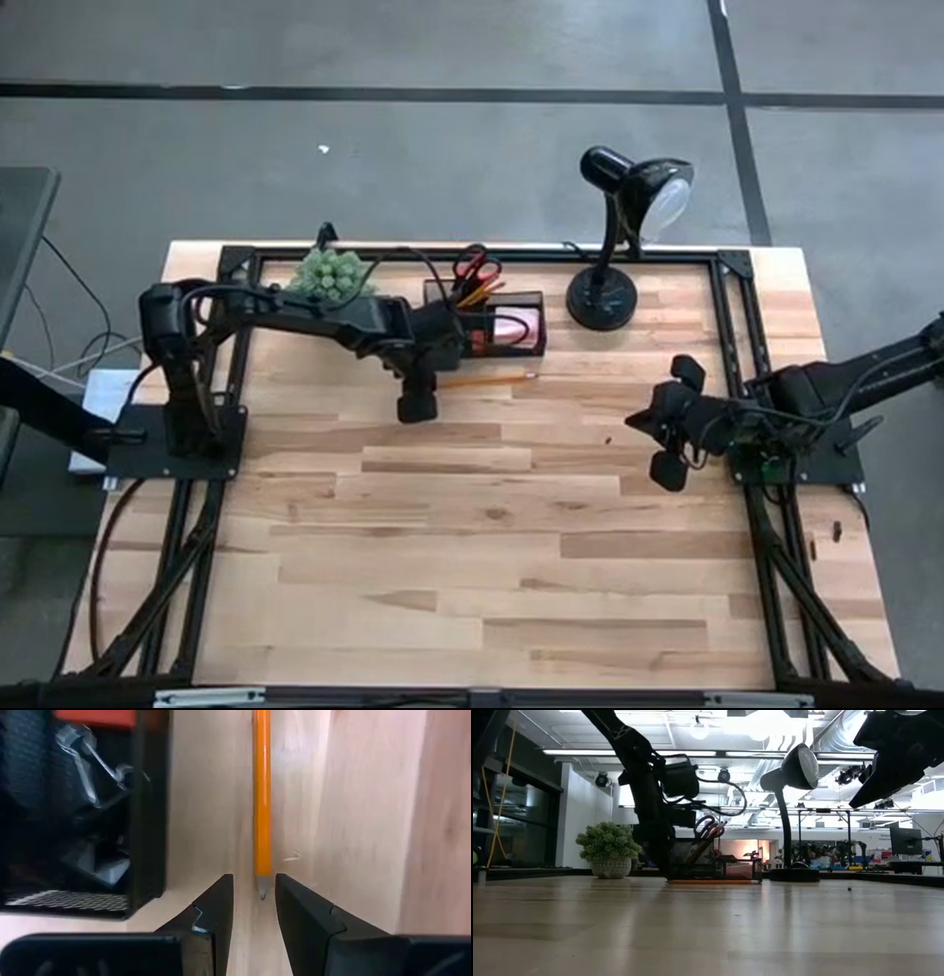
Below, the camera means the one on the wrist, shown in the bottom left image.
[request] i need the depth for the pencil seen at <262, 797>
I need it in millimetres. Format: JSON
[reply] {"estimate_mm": 111}
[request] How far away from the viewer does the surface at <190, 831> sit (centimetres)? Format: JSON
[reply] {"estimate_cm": 11.8}
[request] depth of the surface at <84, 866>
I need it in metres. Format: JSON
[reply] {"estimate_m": 0.110}
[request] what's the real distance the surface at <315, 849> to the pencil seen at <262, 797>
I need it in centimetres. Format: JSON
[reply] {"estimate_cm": 3.6}
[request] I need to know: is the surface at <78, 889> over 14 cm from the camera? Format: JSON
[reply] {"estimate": false}
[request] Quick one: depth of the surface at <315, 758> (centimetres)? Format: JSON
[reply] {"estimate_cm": 11.4}
